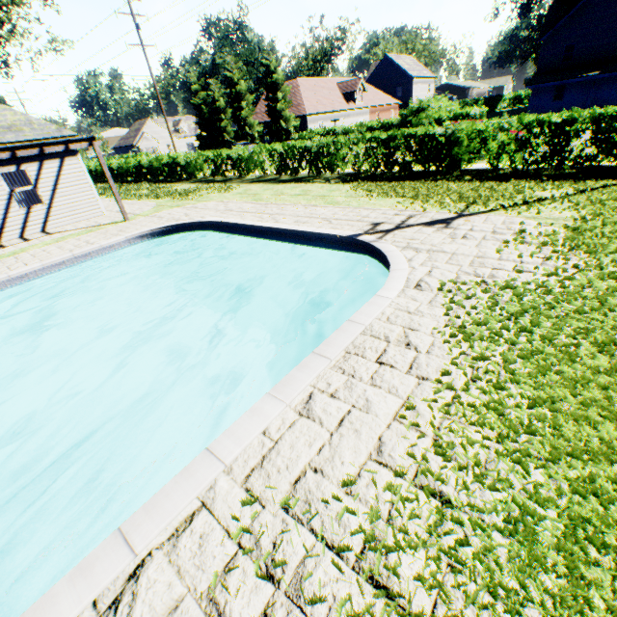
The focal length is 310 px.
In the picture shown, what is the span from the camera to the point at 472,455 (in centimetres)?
255

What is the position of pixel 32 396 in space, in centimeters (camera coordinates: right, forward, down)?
(-734, 820, 234)

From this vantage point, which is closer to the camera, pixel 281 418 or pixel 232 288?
pixel 281 418

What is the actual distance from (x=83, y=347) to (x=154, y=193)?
499 inches

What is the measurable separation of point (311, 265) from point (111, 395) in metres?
6.36

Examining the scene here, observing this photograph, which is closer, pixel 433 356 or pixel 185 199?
pixel 433 356

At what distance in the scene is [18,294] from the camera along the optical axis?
9.02 metres

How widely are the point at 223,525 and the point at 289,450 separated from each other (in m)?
0.78

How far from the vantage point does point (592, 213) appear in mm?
6852

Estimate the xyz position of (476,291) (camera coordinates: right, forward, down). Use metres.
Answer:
(2.62, 4.81, -0.26)

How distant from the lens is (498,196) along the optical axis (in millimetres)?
8680

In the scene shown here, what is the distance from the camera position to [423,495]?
7.88 ft

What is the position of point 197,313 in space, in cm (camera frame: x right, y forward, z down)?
(-416, 1152, 20)

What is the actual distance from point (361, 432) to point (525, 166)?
12.5m

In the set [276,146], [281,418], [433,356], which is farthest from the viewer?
[276,146]

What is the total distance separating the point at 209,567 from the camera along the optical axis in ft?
7.15

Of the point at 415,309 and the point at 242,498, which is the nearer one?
the point at 242,498

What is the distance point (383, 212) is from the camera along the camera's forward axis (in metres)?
9.25

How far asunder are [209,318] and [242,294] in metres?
1.84

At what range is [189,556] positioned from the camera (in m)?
2.25

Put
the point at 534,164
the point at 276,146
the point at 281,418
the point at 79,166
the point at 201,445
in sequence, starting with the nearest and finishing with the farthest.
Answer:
the point at 281,418, the point at 201,445, the point at 534,164, the point at 79,166, the point at 276,146

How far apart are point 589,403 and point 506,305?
5.85ft

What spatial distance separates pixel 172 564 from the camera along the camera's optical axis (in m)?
2.22
